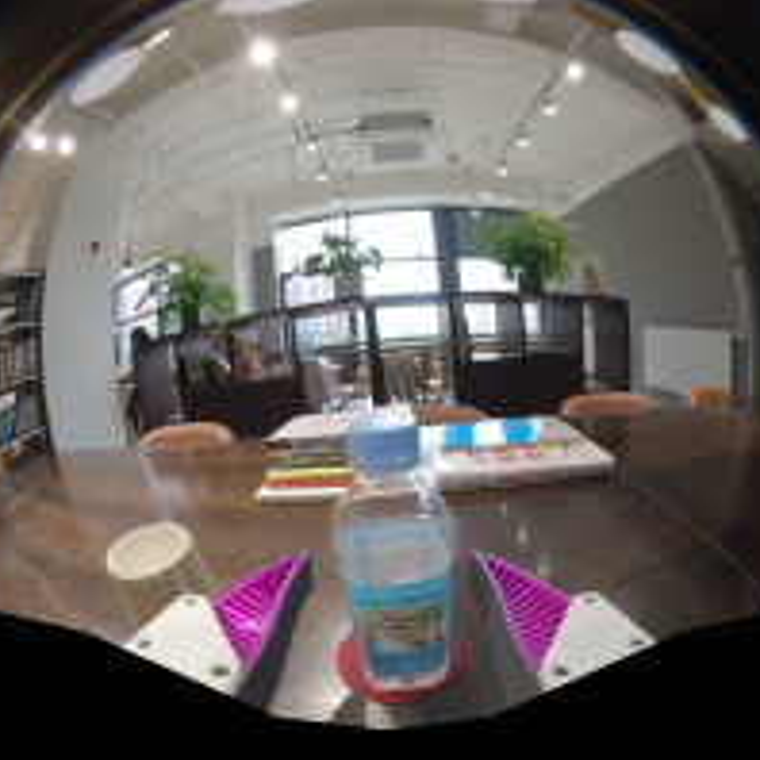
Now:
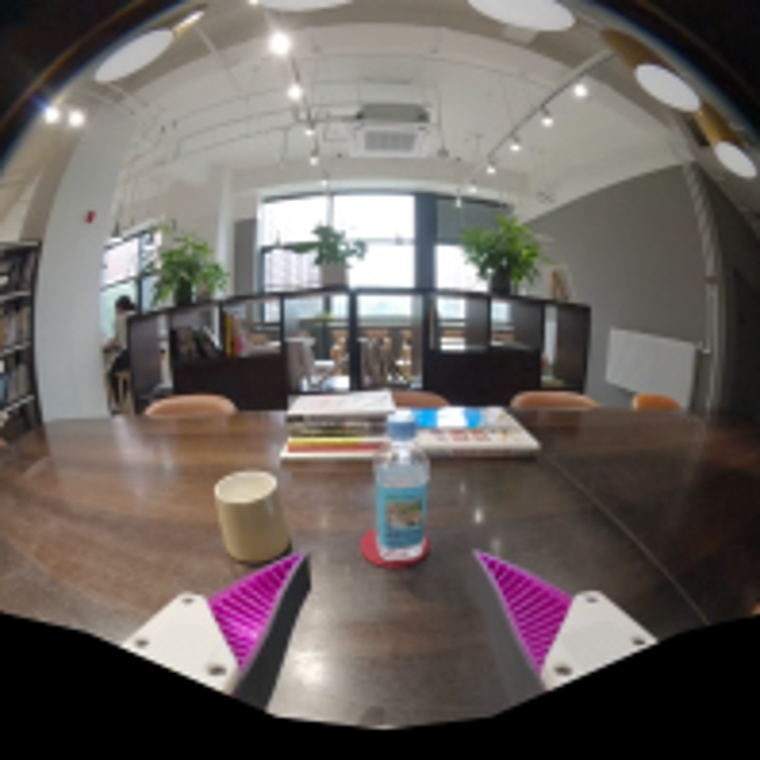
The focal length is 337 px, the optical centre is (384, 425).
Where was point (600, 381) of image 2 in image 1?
[641, 384]
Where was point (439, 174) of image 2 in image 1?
[452, 185]
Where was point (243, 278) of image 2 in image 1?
[266, 306]
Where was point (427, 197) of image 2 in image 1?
[444, 211]
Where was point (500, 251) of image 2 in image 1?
[526, 246]
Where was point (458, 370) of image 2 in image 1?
[494, 380]
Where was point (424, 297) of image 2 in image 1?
[449, 305]
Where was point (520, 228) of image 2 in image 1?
[543, 218]
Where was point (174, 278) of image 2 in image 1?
[179, 302]
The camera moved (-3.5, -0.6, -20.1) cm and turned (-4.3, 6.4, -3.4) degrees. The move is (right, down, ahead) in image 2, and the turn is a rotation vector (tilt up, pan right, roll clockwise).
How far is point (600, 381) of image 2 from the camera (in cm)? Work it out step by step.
Match in image 1: (641, 384)
Lens distortion: too large to triangulate
Estimated depth ≈ 385.4 cm
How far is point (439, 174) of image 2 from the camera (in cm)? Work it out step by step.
Match in image 1: (452, 185)
Lens distortion: too large to triangulate
Estimated depth ≈ 470.6 cm
